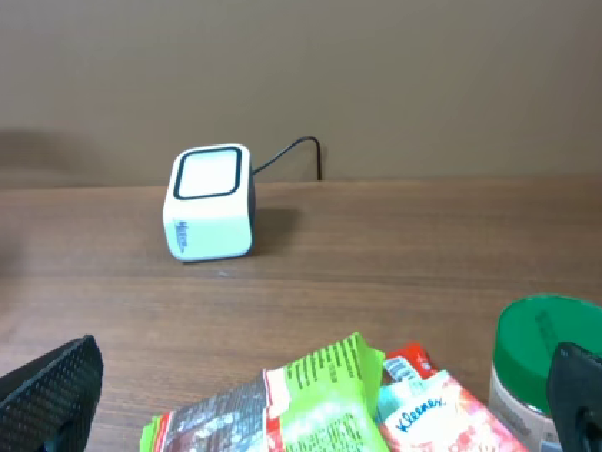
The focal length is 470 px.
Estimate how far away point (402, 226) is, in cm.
51.1
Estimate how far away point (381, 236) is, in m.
0.50
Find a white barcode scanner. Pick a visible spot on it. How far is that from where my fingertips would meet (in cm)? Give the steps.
Where the fingertips would meet: pixel (323, 363), depth ≈ 9.5 cm
White barcode scanner: pixel (209, 203), depth ≈ 47.2 cm
Forward = object depth - fingertip depth = 47.2 - 9.5 = 37.7 cm
Right of the fingertips ≈ -11.7 cm
Down from the fingertips ≈ -2.4 cm
Total distance = sqrt(forward^2 + right^2 + down^2) = sqrt(37.7^2 + (-11.7)^2 + (-2.4)^2) = 39.5 cm
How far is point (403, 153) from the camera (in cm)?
61.6
